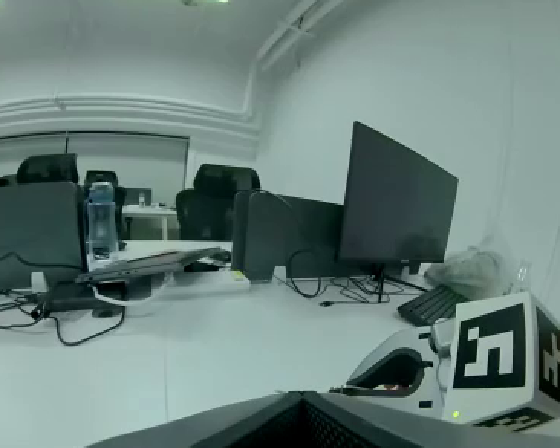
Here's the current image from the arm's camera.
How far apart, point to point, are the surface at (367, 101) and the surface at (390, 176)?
1386 mm

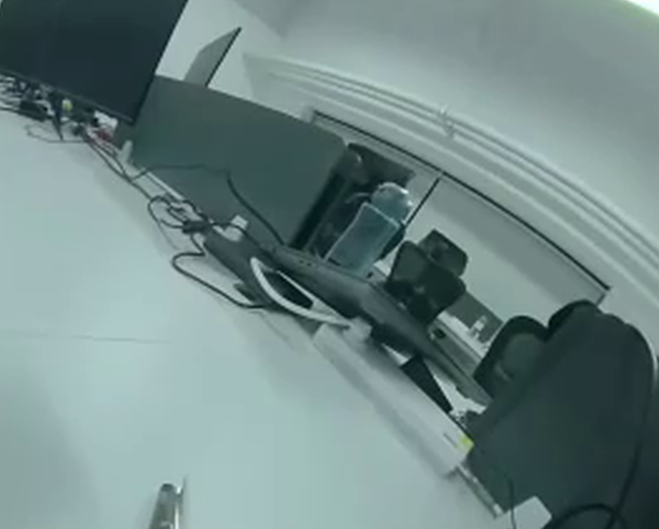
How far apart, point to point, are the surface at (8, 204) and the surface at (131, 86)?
699 mm

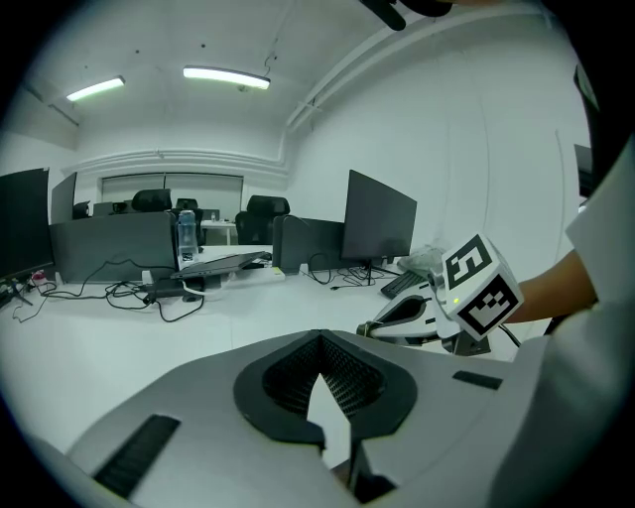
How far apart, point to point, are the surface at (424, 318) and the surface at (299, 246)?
530 mm

